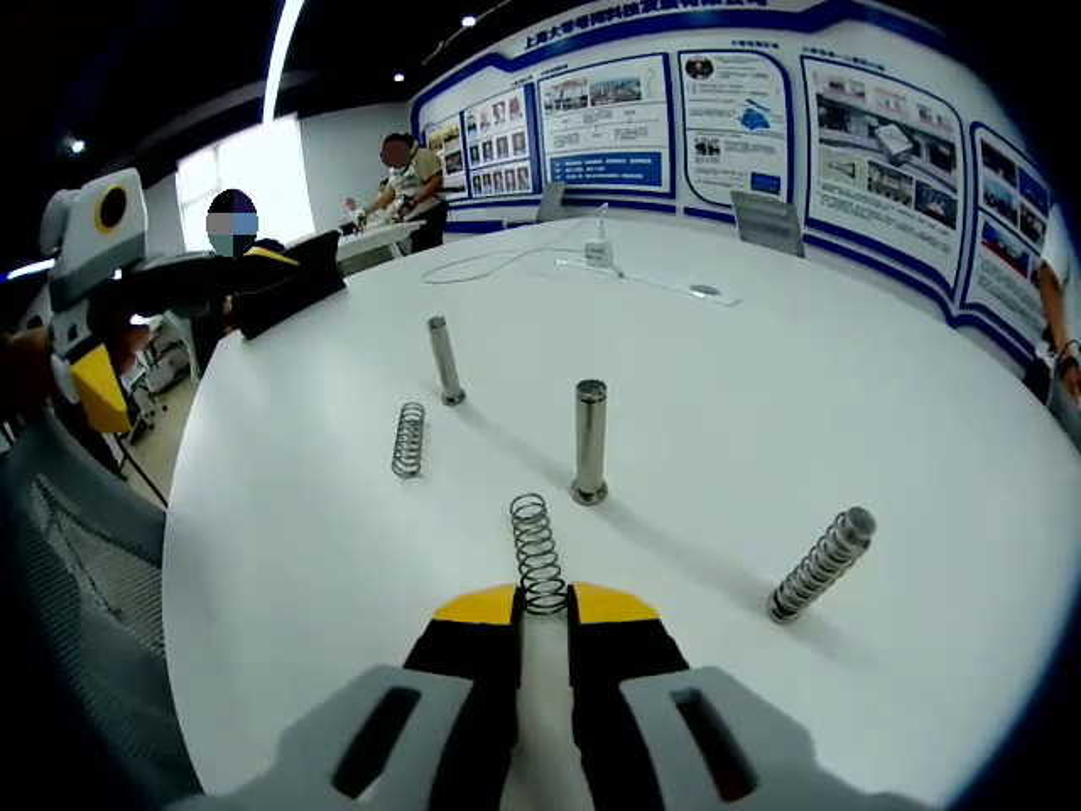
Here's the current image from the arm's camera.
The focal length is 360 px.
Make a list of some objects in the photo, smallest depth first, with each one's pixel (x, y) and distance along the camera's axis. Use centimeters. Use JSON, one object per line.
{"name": "metal pin", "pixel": [588, 487], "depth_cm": 15.5}
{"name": "metal pin", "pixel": [453, 392], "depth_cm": 22.7}
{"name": "white power adapter", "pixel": [598, 252], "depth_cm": 46.3}
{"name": "gray mesh chair", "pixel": [762, 220], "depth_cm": 105.2}
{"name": "gray mesh chair", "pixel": [551, 206], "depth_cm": 239.7}

